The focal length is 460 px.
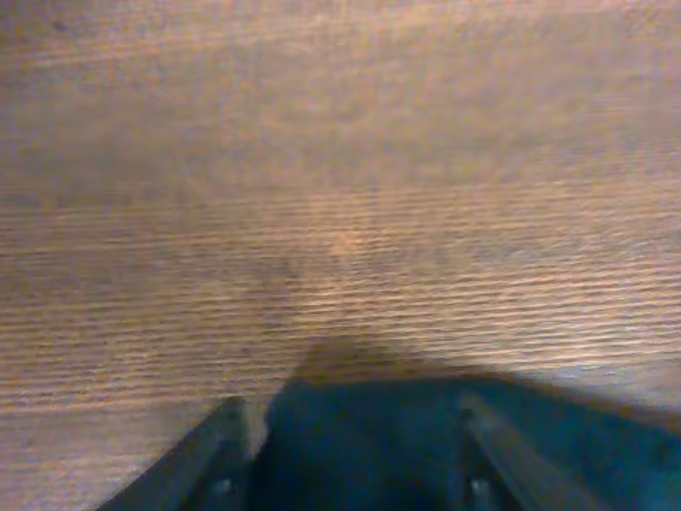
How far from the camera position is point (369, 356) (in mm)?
148

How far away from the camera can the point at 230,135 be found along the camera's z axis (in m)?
0.161

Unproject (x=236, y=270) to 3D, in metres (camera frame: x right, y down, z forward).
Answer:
(-0.034, 0.005, 0.154)

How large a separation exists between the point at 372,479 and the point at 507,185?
0.346 feet

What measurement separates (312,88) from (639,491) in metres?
0.167

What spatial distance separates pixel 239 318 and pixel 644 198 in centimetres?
14.3

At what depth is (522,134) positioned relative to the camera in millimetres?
158

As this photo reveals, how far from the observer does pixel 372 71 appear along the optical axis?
164mm

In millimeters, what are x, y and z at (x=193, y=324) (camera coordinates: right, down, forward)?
(-48, 22, 151)

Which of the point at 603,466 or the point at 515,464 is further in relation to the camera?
the point at 603,466

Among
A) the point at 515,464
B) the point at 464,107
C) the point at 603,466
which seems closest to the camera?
the point at 515,464

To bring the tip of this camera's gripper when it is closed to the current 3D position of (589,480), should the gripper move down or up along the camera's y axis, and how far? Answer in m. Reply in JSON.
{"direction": "down", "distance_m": 0.035}

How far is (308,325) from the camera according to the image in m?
0.150

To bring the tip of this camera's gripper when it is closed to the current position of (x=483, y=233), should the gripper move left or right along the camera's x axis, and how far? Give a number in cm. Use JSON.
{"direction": "right", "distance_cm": 4.6}

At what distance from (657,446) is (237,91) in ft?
0.592

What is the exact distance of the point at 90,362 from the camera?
0.493ft

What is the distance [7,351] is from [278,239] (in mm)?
95

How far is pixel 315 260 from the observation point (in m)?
0.153

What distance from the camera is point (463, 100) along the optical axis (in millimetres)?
161

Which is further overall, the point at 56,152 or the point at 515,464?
the point at 56,152

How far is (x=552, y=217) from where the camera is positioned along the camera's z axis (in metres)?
0.153

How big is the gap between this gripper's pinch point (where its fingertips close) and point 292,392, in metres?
0.055

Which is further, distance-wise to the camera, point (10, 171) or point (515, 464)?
point (10, 171)

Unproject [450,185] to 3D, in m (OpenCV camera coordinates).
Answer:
(0.038, -0.024, 0.156)

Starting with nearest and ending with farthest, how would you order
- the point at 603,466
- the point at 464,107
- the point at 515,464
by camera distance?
the point at 515,464
the point at 603,466
the point at 464,107

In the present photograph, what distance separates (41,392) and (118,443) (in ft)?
0.099

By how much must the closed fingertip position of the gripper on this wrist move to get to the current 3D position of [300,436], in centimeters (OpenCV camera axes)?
(-1.5, 2.3, 4.9)
